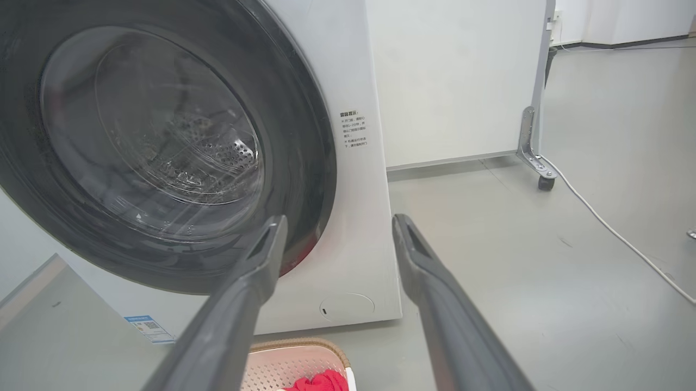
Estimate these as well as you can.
### How far is the spot at (217, 238) from where the picture was taken? (in millimetres)
449 mm

### Is the spot at (411, 352) more in the foreground than the spot at (490, 244)?
yep

### Which sits further from the lens, the spot at (93, 49) or the spot at (221, 327)?
the spot at (93, 49)

### How far do you reckon the spot at (221, 327) is from the spot at (416, 175)? (in millimetres)
1234 mm

### What is the depth value of the spot at (469, 195)? (in millimetres)
1011 mm

### Depth of the spot at (416, 175) from the viewer? (in millimetres)
1230 mm

